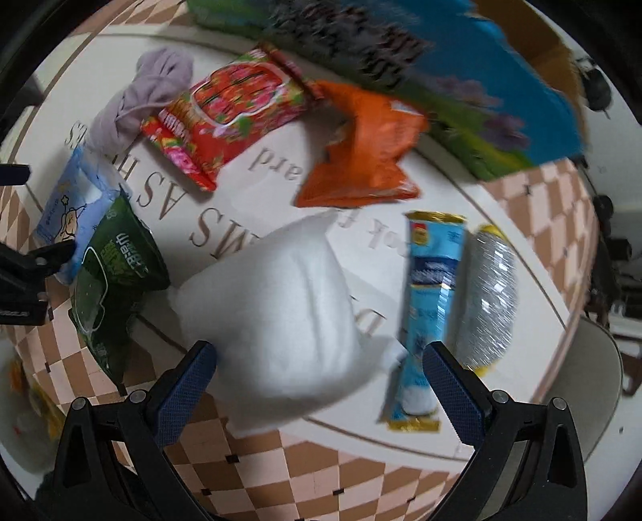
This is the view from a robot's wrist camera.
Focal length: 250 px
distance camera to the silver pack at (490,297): 122 millimetres
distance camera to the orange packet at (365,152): 112 millimetres
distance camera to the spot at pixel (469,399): 62 millimetres
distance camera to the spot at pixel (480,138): 119 millimetres
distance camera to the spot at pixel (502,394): 60 millimetres
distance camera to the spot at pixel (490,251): 123 millimetres
